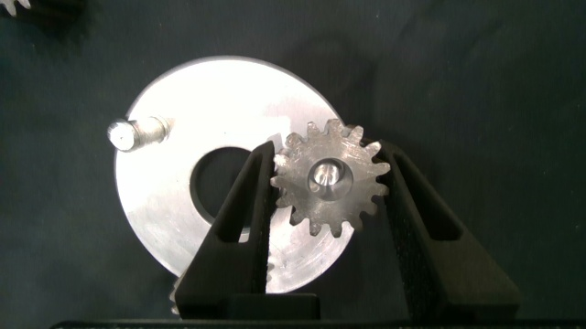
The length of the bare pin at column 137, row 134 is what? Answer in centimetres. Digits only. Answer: 3.0
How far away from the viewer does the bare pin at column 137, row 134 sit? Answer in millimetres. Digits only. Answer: 135
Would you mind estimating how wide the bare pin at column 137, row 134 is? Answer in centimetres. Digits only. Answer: 1.3
